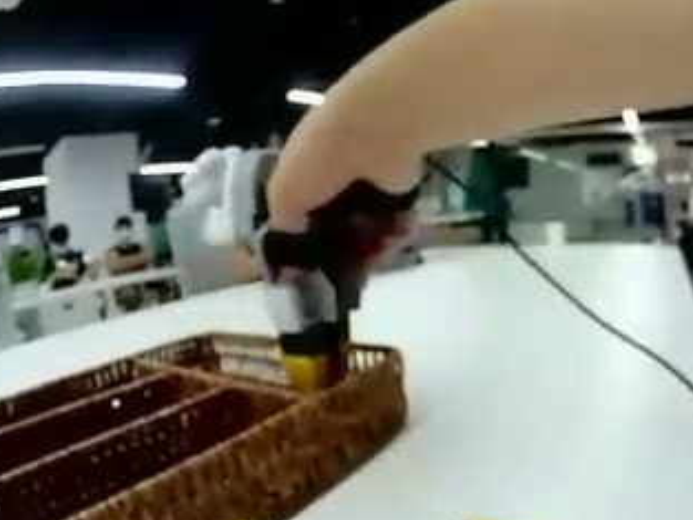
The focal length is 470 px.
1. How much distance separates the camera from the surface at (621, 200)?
371.9 cm
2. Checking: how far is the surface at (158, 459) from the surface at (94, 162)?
437.5 cm
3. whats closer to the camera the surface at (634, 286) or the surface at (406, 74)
the surface at (406, 74)
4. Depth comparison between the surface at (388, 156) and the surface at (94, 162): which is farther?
the surface at (94, 162)
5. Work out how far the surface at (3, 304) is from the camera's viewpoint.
175.3 cm
